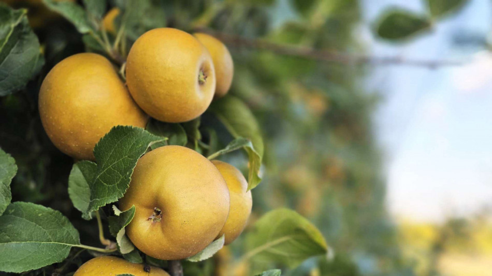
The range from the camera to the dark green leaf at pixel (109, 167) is 0.297 m.
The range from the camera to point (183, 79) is 0.317 m.
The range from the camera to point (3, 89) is 0.344 m.
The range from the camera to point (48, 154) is 0.433 m.
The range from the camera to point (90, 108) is 0.317 m.
